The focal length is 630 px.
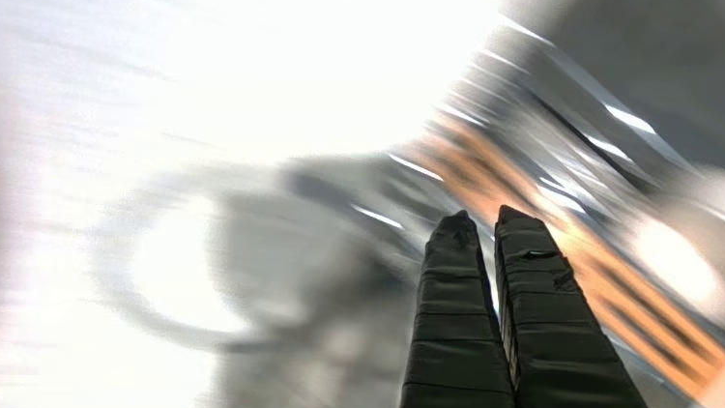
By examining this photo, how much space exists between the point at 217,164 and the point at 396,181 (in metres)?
0.06

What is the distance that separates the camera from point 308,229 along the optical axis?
0.671 ft

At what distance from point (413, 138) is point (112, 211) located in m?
0.10

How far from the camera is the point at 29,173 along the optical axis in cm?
22.0

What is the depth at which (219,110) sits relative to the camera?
0.695 ft

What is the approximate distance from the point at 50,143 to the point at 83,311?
0.06 m

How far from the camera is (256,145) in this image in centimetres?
20.9

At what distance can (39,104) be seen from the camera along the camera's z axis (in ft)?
0.73

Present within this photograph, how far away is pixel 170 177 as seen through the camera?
21.3cm

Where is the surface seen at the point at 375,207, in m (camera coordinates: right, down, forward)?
(0.005, 0.001, 0.203)

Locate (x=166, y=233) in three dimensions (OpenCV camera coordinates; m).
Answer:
(-0.062, 0.010, 0.212)

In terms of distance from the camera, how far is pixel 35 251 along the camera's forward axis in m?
0.22

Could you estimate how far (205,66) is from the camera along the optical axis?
21.3 centimetres

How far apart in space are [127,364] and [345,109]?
0.11 metres

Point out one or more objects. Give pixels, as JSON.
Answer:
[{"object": "rack", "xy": [597, 277]}]
